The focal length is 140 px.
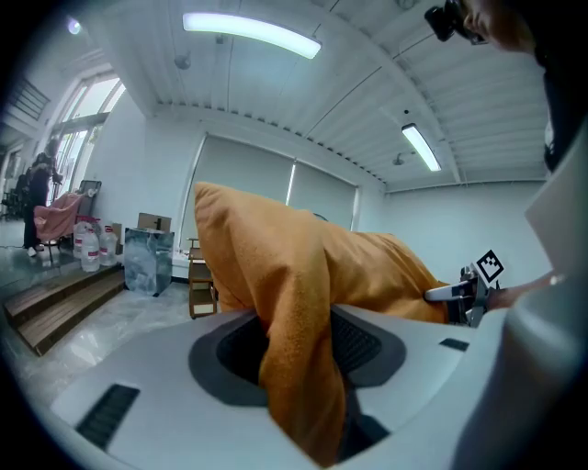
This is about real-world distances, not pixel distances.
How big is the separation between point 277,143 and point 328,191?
1.458 m

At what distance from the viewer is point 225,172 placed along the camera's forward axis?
214.5 centimetres

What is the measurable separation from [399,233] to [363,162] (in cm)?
204.8

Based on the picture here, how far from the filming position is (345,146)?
233.8 centimetres

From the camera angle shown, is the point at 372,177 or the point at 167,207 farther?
the point at 372,177

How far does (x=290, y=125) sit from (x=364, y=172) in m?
2.071

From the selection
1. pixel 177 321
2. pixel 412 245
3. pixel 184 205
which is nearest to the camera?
pixel 177 321

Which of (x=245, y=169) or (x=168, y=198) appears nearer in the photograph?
(x=168, y=198)

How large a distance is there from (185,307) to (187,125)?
111.17 inches

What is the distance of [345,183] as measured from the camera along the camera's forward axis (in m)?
3.173

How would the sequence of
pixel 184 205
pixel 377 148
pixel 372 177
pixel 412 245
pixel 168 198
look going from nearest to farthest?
pixel 168 198
pixel 184 205
pixel 377 148
pixel 412 245
pixel 372 177

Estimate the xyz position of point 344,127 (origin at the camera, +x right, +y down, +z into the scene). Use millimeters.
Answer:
(805, -1780, 1845)

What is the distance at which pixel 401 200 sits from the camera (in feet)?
10.344

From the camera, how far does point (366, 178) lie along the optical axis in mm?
3079

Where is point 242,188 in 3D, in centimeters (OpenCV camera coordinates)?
(-92.0, -84.1, 228.7)

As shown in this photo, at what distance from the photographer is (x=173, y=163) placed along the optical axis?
1648 mm

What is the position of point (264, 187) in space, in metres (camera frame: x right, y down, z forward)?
(-0.556, -0.894, 2.438)

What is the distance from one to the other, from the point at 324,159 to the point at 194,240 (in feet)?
9.053

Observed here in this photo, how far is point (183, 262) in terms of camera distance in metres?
1.821

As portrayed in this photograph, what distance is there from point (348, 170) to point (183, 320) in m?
3.790

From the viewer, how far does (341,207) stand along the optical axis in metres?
3.156

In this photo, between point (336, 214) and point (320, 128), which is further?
point (336, 214)

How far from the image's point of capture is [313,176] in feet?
9.221
